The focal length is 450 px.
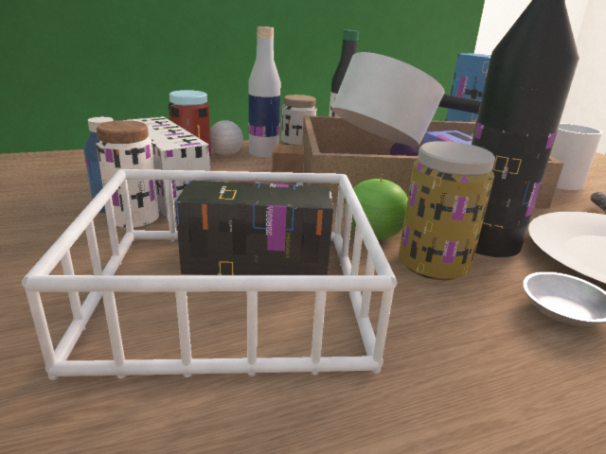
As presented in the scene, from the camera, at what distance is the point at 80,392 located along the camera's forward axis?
0.34 meters

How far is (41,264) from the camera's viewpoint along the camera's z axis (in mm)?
322

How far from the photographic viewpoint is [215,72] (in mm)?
1099

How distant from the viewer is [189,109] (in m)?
0.76

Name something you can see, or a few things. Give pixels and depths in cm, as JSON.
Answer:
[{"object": "jar", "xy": [129, 154], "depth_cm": 52.7}, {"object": "mug", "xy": [575, 153], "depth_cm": 76.4}, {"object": "bowl", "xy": [566, 298], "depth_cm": 47.3}, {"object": "block", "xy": [288, 159], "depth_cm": 73.5}]

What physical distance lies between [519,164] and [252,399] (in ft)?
1.26

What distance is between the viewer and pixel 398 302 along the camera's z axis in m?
0.46

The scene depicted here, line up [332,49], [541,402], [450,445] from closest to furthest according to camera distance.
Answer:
[450,445]
[541,402]
[332,49]

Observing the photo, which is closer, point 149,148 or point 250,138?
point 149,148

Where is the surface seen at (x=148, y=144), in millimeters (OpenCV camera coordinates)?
(-188, -101, 544)

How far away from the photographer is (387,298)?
334 mm

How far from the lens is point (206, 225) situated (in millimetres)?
459

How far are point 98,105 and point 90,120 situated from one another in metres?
0.52

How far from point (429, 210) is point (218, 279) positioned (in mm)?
251

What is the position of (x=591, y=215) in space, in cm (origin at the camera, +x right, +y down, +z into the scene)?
(41.7, -1.7, 64.7)

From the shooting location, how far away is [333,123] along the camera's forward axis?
2.891ft

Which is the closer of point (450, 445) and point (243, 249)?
point (450, 445)

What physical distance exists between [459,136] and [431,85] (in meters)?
0.13
